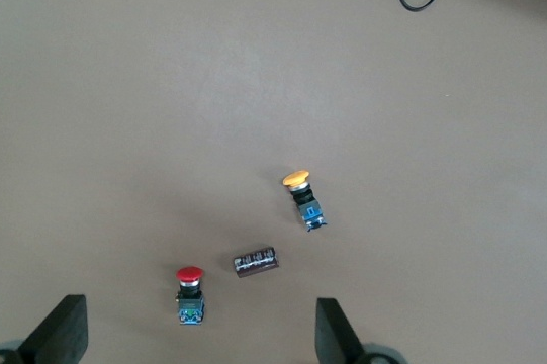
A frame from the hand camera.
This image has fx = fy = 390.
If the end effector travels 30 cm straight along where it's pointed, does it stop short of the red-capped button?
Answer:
Yes.
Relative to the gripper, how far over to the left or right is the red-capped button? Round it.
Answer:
4 cm to the left.
